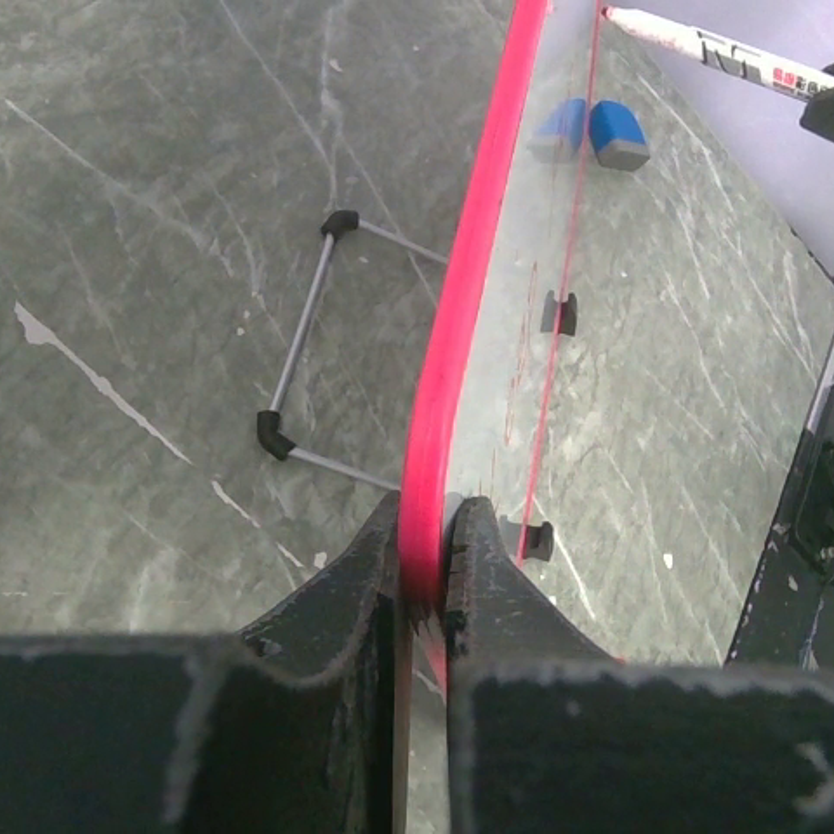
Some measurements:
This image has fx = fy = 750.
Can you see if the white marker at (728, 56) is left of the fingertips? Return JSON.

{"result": false}

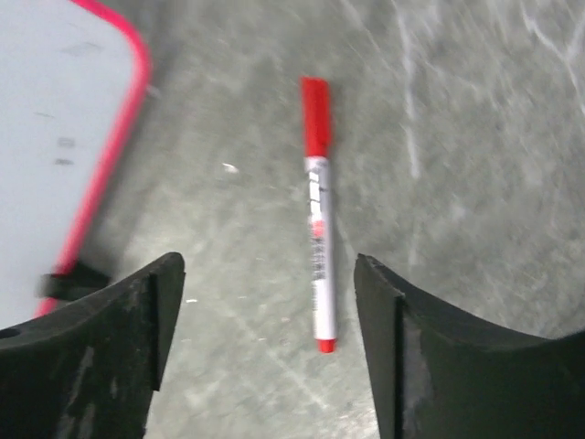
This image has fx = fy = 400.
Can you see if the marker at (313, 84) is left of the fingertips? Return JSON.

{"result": false}

